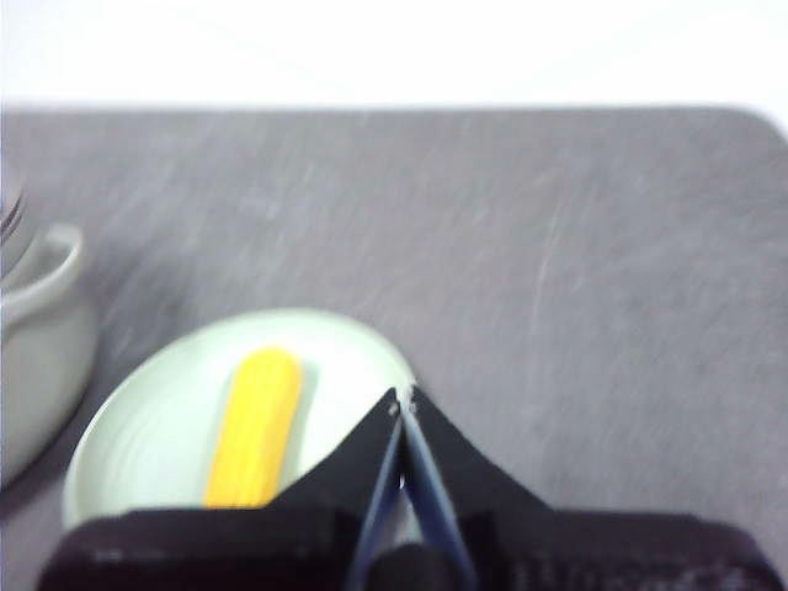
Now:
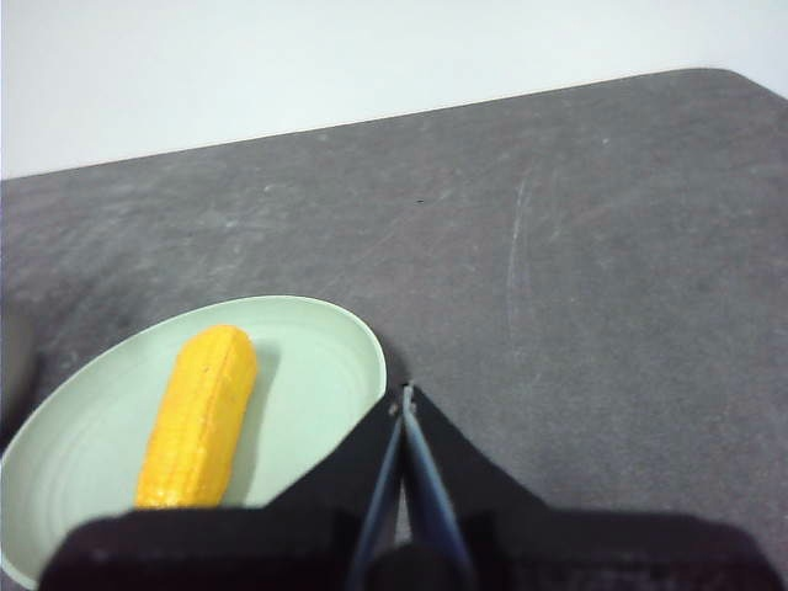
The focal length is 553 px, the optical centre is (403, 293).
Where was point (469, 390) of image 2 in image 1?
[489, 437]
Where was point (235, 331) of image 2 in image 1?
[289, 352]
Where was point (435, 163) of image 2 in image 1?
[472, 175]
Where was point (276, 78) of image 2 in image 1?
[325, 53]
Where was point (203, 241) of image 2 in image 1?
[246, 227]
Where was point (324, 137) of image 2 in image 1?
[365, 120]
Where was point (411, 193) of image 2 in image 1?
[448, 208]
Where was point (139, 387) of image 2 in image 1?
[195, 383]
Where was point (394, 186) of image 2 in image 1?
[432, 196]
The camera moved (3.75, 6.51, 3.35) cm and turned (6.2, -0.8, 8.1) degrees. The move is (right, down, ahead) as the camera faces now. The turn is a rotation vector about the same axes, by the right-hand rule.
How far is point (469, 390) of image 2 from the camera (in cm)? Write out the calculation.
Same point in image 1: (489, 437)
Lens distortion: small
Corrected for the turn = (489, 437) rotated by (-6.2, 0.8, -8.1) degrees = (524, 488)
Shift in y = 488 - 390 = 98 px
Pixels from centre = 488 - 293 = 195 px
Depth = (focal length * move down - pixels from centre * move ahead) / shift = (553 * 6.51 - 195 * 3.35) / 98 = (3600.03 - 653.25) / 98 = 2946.78 / 98 = 30.1 cm
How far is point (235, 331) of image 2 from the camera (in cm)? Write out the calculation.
Same point in image 1: (289, 352)
Lens distortion: small
Corrected for the turn = (289, 352) rotated by (-6.2, 0.8, -8.1) degrees = (309, 428)
Shift in y = 428 - 331 = 97 px
Pixels from centre = 428 - 293 = 135 px
Depth = (focal length * move down - pixels from centre * move ahead) / shift = (553 * 6.51 - 135 * 3.35) / 97 = (3600.03 - 452.25) / 97 = 3147.78 / 97 = 32.5 cm
